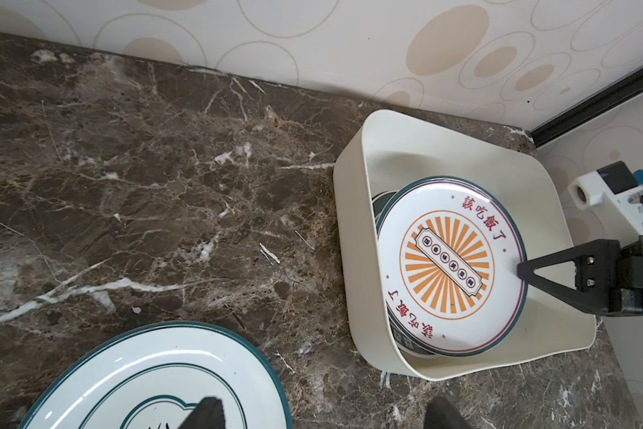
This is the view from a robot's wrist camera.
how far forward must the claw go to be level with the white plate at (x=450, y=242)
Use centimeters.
25.4
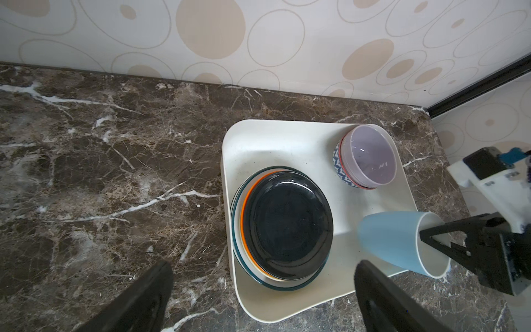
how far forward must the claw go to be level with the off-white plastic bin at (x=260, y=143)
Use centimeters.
27.6
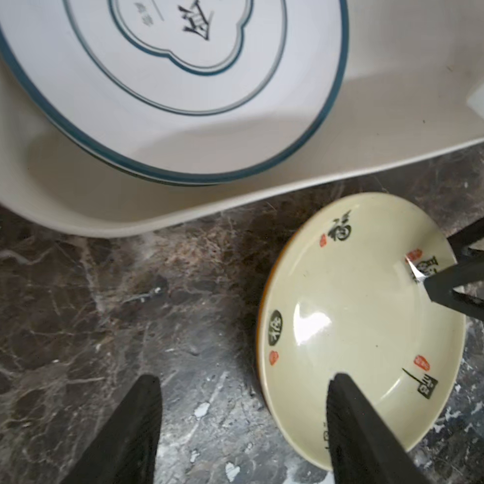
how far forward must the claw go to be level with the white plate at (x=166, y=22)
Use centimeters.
12.8
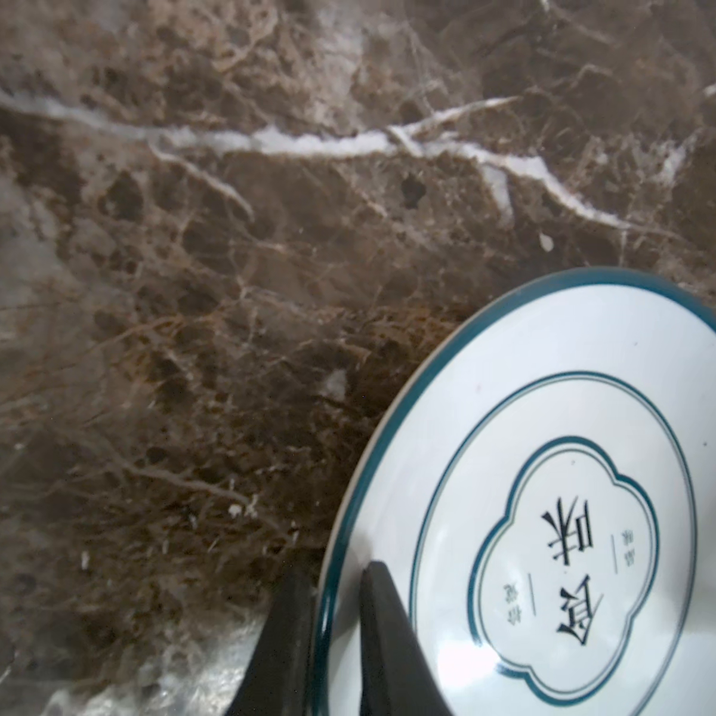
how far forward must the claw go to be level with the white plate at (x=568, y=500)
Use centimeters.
3.1
